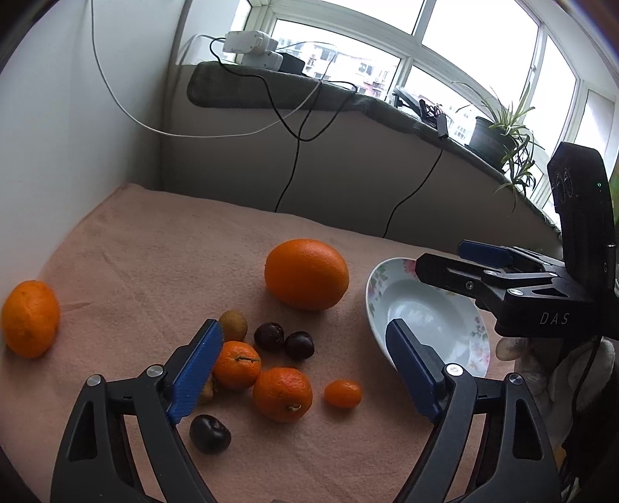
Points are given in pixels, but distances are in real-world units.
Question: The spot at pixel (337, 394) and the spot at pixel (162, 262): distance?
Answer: 8.0 inches

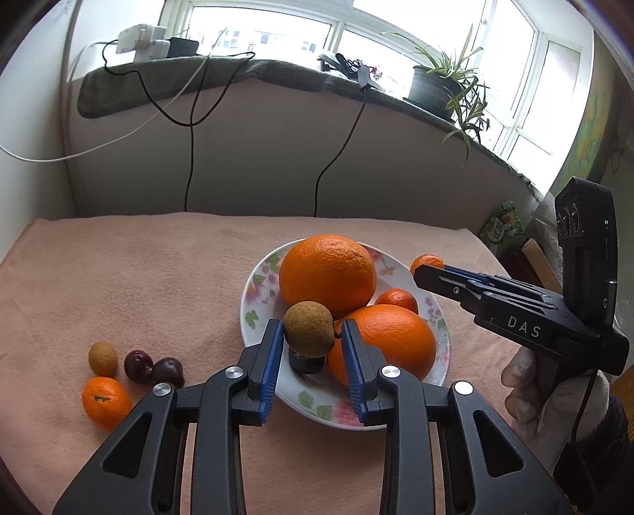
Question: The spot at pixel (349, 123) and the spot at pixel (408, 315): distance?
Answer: 14.1 inches

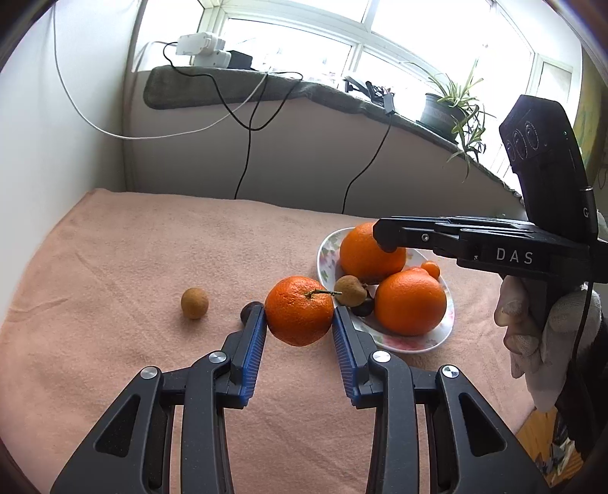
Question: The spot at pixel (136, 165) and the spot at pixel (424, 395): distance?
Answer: 21.7 inches

